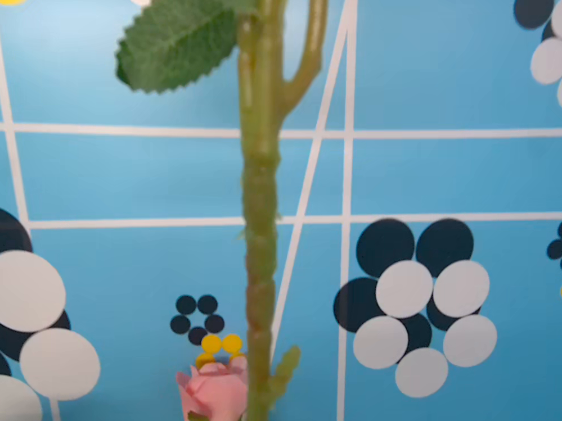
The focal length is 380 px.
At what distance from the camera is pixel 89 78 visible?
0.22m

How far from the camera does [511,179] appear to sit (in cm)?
27.7

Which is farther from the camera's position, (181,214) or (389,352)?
(389,352)

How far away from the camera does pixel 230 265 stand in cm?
25.9

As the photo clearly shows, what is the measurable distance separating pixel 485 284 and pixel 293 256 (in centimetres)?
14.4

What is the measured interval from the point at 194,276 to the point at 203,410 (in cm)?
8.1

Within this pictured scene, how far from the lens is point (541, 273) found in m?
0.30

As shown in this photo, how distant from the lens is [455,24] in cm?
25.0

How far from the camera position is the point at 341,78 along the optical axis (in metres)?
0.24

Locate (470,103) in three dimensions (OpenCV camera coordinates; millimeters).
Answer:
(119, -63, 262)

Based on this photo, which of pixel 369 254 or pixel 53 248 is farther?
pixel 369 254

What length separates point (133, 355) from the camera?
0.26 meters

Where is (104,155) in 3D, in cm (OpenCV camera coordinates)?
(-11.1, -3.2, 23.0)

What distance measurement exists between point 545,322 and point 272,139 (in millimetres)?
329

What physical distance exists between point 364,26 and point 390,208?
0.356 ft

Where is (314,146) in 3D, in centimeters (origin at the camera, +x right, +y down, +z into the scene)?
(2.0, -3.8, 25.1)

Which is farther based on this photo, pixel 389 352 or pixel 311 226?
pixel 389 352

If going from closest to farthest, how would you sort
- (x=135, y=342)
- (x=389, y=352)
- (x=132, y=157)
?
(x=132, y=157)
(x=135, y=342)
(x=389, y=352)

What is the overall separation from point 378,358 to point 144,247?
19.2 centimetres

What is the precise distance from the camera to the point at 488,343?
1.000ft

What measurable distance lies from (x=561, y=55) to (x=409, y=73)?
0.322 ft

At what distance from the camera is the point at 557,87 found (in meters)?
0.27

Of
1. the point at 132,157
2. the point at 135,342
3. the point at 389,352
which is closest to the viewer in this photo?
the point at 132,157
